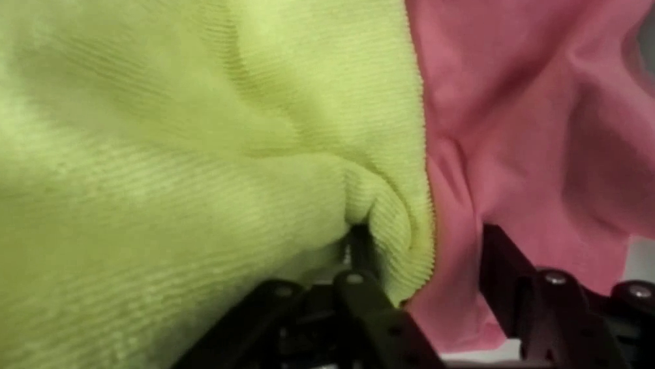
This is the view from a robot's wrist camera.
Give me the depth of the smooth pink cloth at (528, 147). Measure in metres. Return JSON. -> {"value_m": 0.156}
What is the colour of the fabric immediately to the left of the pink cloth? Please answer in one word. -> Yellow
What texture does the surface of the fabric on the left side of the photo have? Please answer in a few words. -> Fine raised ribs
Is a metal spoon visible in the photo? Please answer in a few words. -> No, there is none.
